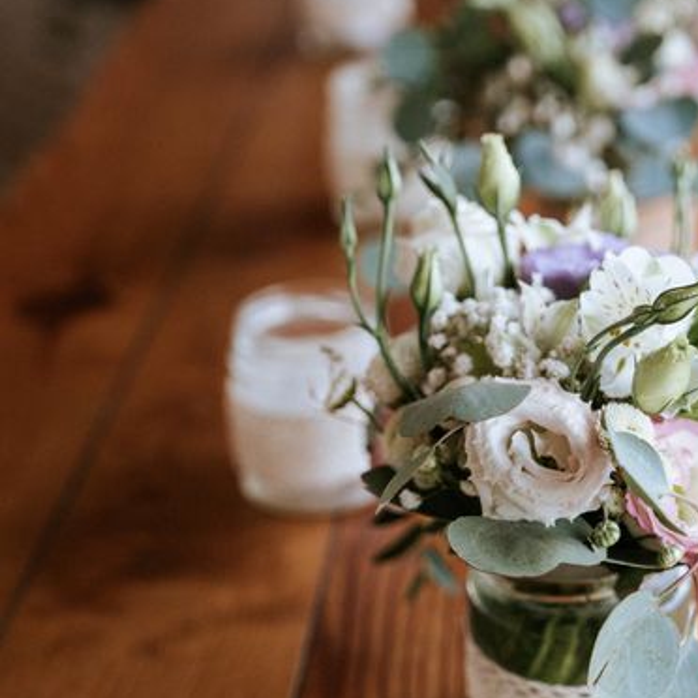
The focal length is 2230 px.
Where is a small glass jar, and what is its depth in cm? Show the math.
Location: (295, 398)
Edges: (291, 284), (301, 513)
Span in pixels = sqrt((301 - 291)^2 + (513 - 284)^2) = 229 px
Real span: about 10.2 cm
Distance from the camera = focal length * real span / span in pixels = 2230 * 10.2 / 229 = 99.3 cm
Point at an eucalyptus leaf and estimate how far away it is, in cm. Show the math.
Location: (520, 545)
Edges: (447, 537), (603, 550)
Span in pixels = sqrt((603 - 447)^2 + (550 - 537)^2) = 157 px
Real span: about 5.1 cm
Distance from the camera = focal length * real span / span in pixels = 2230 * 5.1 / 157 = 72.4 cm
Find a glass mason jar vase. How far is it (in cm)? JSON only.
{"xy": [552, 674], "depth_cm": 79.2}
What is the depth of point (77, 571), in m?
0.971
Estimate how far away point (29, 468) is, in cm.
104.8
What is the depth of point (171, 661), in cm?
91.0
